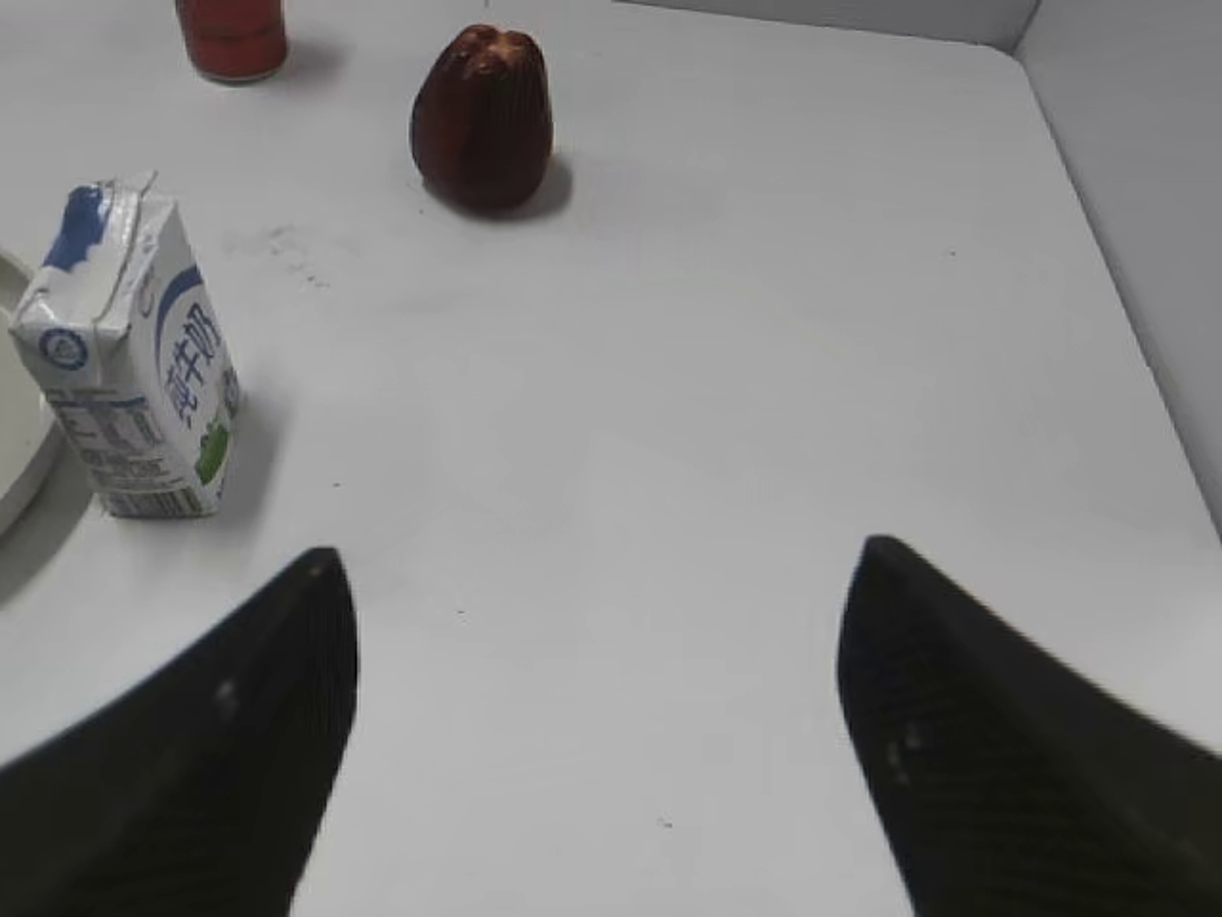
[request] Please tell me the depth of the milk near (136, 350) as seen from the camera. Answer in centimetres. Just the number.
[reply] 30.1
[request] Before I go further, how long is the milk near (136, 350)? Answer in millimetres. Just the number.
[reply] 122
